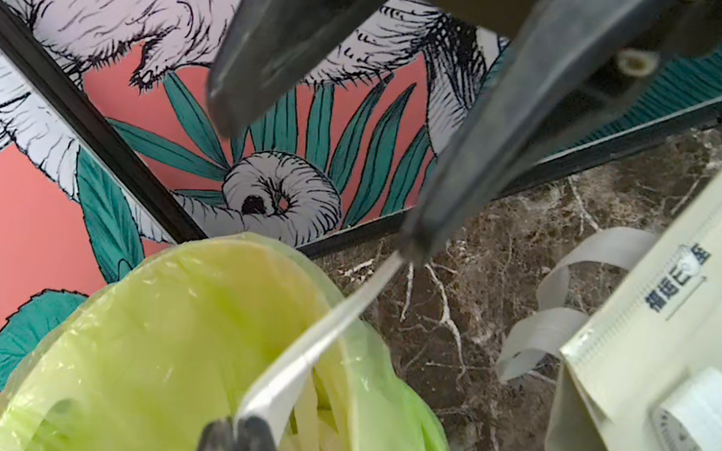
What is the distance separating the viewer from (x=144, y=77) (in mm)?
643

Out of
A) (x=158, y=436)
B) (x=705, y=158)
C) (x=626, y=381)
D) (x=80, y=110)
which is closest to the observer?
(x=626, y=381)

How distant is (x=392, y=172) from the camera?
0.76 metres

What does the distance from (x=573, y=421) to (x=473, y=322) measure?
1.092ft

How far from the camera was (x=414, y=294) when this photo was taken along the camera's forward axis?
656 millimetres

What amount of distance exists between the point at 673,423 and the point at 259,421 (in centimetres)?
20.4

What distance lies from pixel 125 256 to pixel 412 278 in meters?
0.36

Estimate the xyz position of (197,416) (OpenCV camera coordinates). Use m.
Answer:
(-0.131, 0.139, 0.442)

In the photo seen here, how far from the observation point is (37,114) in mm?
615

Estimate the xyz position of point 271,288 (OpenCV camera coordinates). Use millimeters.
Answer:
(-58, 36, 350)

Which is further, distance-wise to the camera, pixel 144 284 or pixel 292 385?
pixel 144 284

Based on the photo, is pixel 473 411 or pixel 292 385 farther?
pixel 473 411

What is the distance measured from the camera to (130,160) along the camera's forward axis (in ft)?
2.35

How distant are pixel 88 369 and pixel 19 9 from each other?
44.7cm

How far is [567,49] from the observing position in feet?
0.30

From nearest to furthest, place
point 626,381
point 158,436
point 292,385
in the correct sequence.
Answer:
1. point 292,385
2. point 626,381
3. point 158,436

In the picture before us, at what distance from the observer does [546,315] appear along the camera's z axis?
0.30m

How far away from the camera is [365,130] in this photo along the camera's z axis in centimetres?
70.5

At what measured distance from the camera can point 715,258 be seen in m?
0.26

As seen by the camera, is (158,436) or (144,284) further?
(158,436)

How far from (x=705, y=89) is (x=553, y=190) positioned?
194 mm

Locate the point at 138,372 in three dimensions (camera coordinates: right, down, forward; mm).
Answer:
(-163, 100, 396)

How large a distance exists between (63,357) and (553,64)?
37.6 cm
